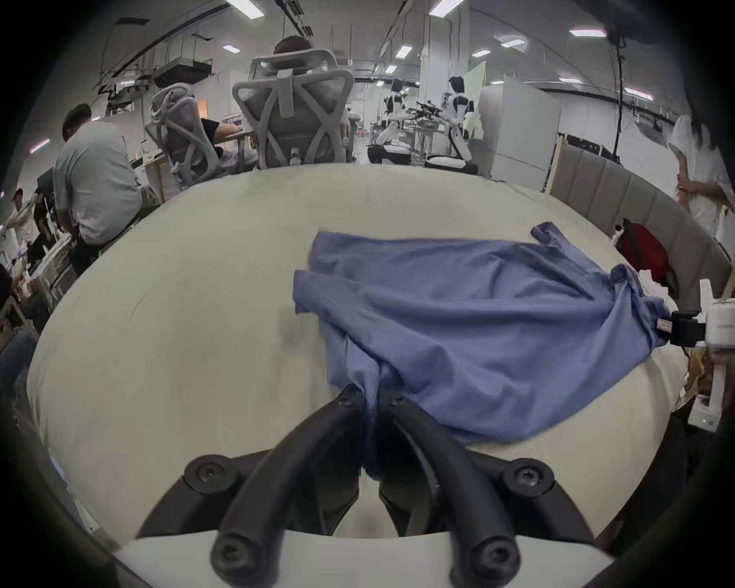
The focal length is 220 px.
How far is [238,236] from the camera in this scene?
12.52 inches

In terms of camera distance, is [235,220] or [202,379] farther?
[235,220]

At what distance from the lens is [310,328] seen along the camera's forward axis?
0.614ft

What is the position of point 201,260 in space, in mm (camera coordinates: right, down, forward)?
(-255, -52, 266)

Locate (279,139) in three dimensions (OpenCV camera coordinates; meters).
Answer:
(-0.417, -0.730, 0.799)

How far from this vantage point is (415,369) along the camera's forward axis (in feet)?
0.433

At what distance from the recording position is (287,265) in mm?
257

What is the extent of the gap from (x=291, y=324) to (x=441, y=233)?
277 mm

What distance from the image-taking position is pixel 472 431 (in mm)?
120

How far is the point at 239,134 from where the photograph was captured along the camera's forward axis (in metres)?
0.976

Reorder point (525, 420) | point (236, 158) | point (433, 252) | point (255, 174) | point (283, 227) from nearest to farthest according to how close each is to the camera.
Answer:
point (525, 420) → point (433, 252) → point (283, 227) → point (255, 174) → point (236, 158)

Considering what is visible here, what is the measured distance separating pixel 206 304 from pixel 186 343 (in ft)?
0.179

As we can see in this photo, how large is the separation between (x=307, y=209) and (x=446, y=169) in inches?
105.52

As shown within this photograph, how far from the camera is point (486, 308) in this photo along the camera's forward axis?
18.4 centimetres

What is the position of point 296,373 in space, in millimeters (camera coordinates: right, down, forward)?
(-55, 60, 154)

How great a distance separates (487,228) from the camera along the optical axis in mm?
379

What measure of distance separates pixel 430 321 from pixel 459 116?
2.983m

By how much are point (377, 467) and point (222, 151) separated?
5.711ft

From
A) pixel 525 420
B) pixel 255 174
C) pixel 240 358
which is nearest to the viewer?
pixel 525 420

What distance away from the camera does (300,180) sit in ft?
1.945

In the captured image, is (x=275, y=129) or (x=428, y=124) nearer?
(x=275, y=129)

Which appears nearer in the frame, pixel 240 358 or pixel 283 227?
pixel 240 358

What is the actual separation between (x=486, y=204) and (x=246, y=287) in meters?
0.594
